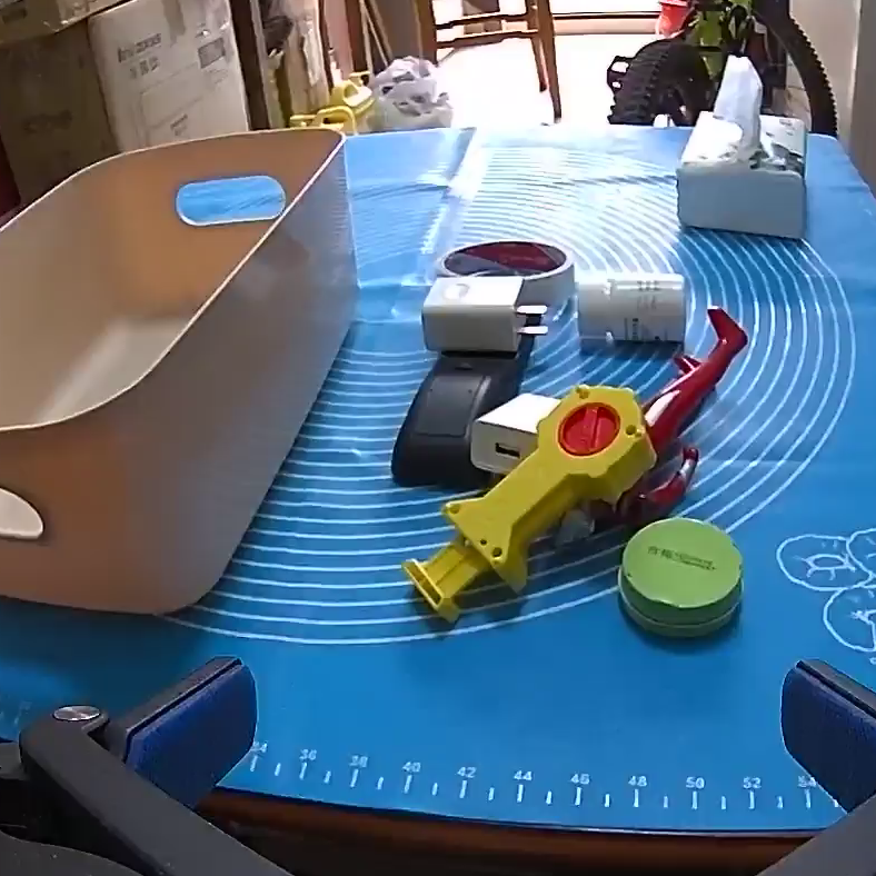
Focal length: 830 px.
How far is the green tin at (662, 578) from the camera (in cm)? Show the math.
True size ≈ 4.8 cm
Endpoints: (618, 578), (743, 578)
Size in pixels = 743 − 618 = 125 px
Distance = focal length × true size ÷ size in pixels = 830 × 4.8 ÷ 125 = 31.9 cm
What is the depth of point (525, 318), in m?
0.445
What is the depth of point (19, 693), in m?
0.305
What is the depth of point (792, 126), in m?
0.596
